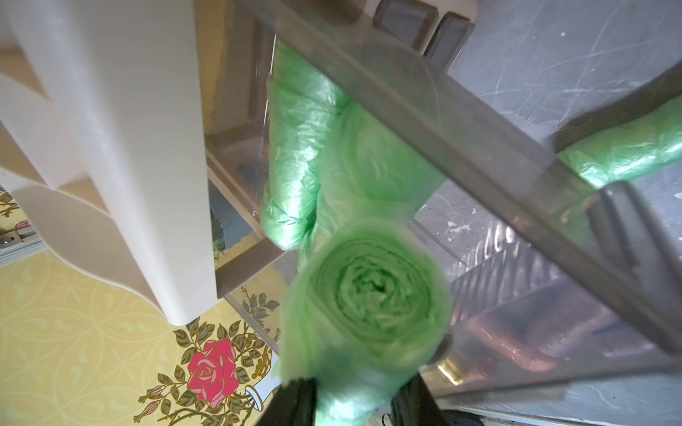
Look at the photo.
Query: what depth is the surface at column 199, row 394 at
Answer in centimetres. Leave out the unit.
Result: 53.7
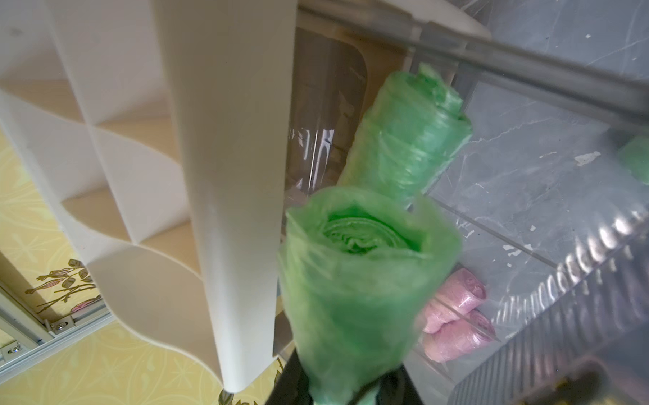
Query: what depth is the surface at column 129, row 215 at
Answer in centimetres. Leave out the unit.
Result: 10.6
